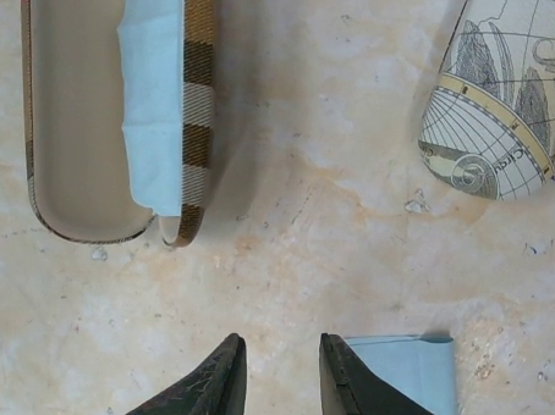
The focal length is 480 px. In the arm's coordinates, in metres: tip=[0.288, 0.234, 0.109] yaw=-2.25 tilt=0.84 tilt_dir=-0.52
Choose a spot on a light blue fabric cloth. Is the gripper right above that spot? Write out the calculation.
Light blue fabric cloth: at (152, 23)
Where the gripper would land: (321, 307)
Error right in the picture: about -0.079 m
Error up in the picture: about 0.138 m
Picture right, in the arm's axes = (cos(yaw), sin(yaw)) = (cos(-2.25), sin(-2.25)) = (-0.628, -0.778)
Picture up, in the arm's axes = (-sin(yaw), cos(yaw)) = (0.778, -0.628)
Move = error right * picture right + error up * picture up = -0.079 * (-0.628, -0.778) + 0.138 * (0.778, -0.628) = (0.157, -0.025) m
Goal = tip + move = (0.288, 0.234) + (0.157, -0.025) = (0.445, 0.209) m
Length of the move = sqrt(0.157^2 + (-0.025)^2) = 0.159 m
Lined up (within 0.02 m)? 0.159 >= 0.02, so no
